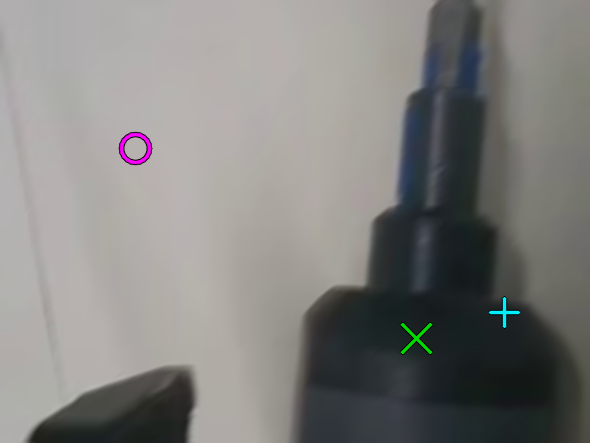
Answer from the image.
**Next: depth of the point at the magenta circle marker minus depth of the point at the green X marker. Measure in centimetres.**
7.7

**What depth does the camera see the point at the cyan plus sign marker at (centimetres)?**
9.6

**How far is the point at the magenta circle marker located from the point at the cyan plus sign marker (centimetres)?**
9.6

